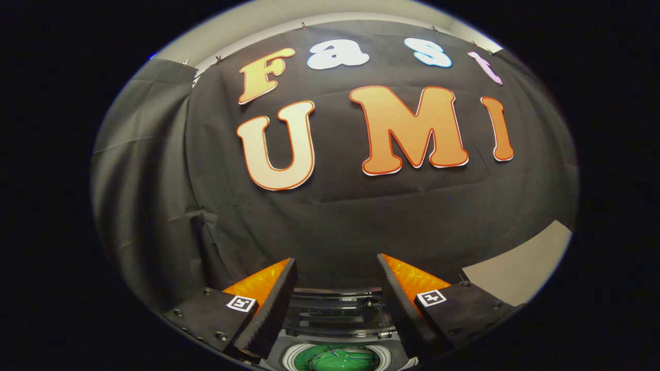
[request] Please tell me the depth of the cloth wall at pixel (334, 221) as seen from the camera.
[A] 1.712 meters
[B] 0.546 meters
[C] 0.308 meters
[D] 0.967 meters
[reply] B
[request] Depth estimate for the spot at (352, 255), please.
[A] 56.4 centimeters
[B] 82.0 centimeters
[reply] A
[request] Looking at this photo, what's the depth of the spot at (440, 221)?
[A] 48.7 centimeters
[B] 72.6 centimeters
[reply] A
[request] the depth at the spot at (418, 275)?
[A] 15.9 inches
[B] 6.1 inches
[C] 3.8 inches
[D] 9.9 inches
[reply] C
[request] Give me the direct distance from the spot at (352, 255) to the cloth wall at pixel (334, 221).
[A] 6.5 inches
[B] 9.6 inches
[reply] A
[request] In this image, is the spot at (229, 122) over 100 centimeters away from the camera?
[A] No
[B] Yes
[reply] A
